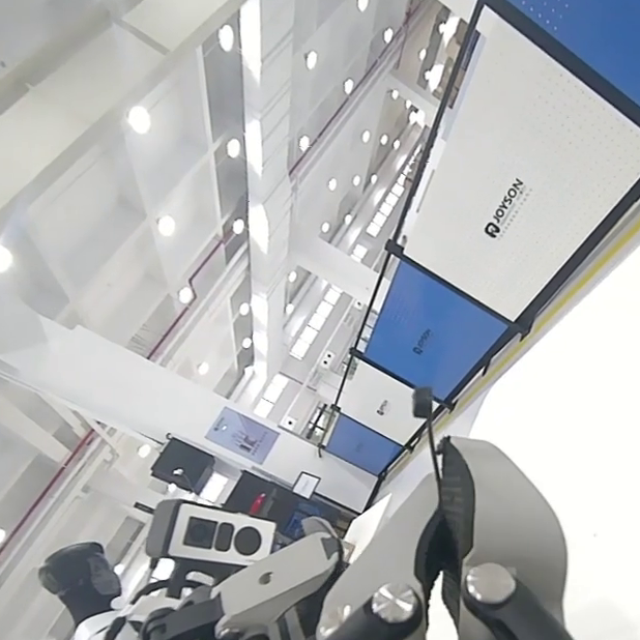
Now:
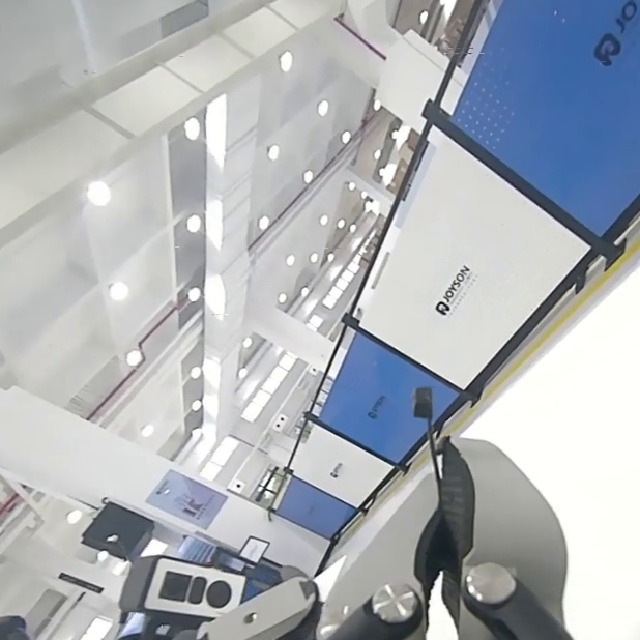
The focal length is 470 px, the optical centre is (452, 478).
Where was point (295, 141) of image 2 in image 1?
[334, 44]
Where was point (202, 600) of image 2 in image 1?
[230, 546]
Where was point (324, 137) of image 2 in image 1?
[365, 37]
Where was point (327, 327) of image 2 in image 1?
[372, 257]
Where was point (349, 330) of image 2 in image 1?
[393, 259]
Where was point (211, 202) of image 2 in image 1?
[250, 123]
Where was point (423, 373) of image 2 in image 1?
[469, 304]
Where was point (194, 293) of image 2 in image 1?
[238, 225]
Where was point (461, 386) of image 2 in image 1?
[510, 318]
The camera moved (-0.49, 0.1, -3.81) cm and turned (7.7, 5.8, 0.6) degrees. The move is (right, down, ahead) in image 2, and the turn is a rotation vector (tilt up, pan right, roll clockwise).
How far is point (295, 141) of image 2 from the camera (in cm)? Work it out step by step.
Same point in image 1: (334, 44)
Lens distortion: small
Corrected for the turn = (334, 44) rotated by (-7.7, -5.8, -0.6) degrees = (293, 140)
Shift in x = 293 - 295 = -2 px, too small to triangulate
Estimated depth ~ 600.2 cm
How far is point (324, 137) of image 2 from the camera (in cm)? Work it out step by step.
Same point in image 1: (365, 37)
Lens distortion: small
Corrected for the turn = (365, 37) rotated by (-7.7, -5.8, -0.6) degrees = (323, 136)
Shift in x = 323 - 324 = -1 px, too small to triangulate
Estimated depth ~ 630.2 cm
